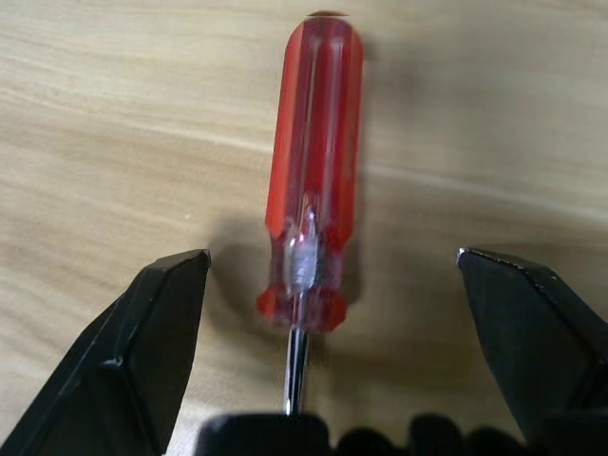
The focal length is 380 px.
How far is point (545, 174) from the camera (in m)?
0.112
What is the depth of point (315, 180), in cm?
9.9
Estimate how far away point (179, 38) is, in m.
0.136
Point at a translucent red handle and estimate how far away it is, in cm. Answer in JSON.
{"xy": [314, 189], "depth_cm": 9.8}
